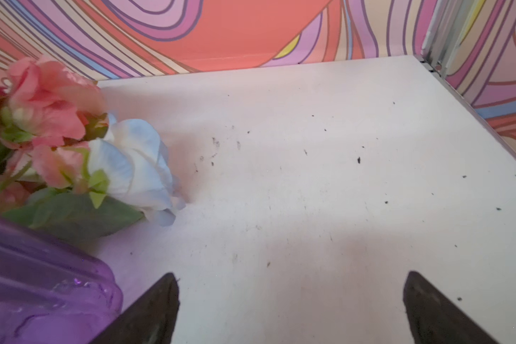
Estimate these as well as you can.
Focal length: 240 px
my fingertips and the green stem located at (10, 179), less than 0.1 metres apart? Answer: no
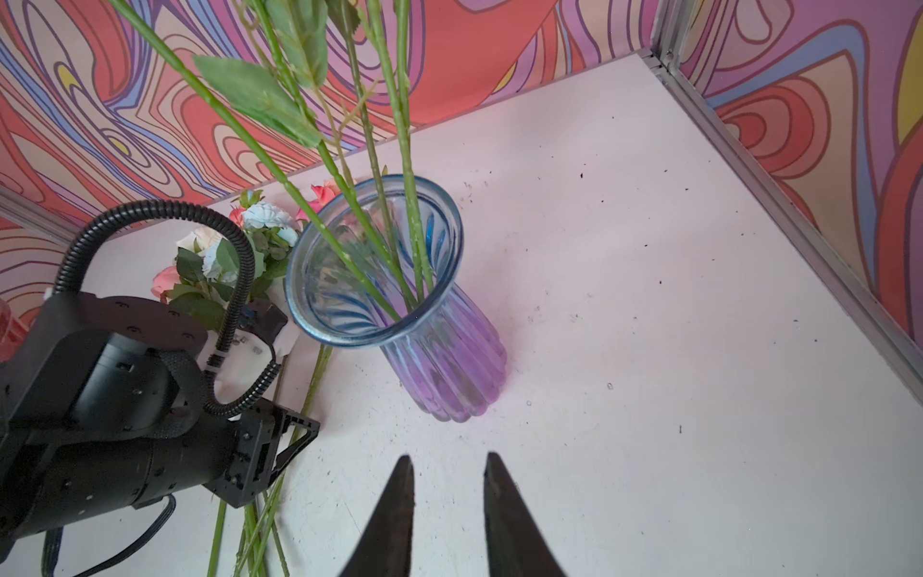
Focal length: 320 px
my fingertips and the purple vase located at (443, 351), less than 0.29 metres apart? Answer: yes
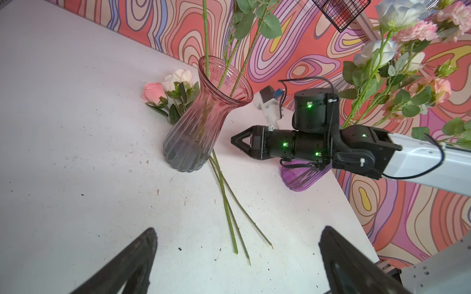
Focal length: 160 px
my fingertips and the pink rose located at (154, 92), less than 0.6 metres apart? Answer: yes
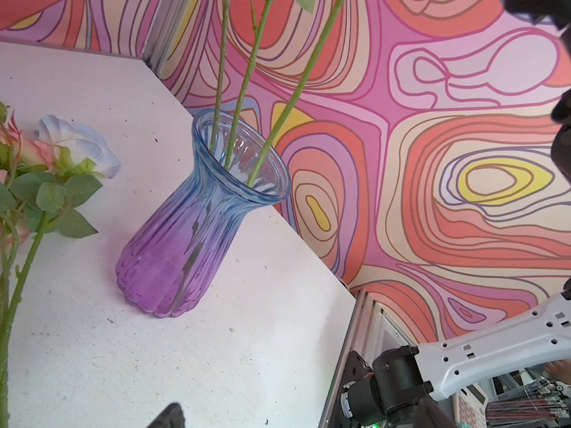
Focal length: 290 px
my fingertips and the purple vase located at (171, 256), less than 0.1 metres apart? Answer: no
